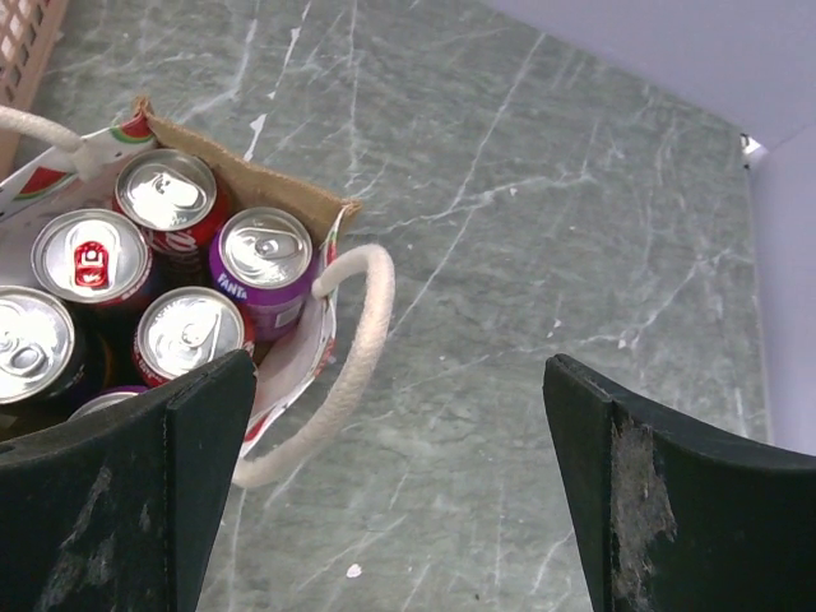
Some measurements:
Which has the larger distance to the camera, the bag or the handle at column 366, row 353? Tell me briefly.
It's the bag.
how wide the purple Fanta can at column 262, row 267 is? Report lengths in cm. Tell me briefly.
Maybe 6.0 cm.
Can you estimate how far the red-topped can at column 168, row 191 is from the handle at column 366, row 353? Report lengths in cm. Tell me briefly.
Around 20.1 cm, point to point.
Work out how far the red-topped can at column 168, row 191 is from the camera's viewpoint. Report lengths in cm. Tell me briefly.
It's about 29.2 cm away.
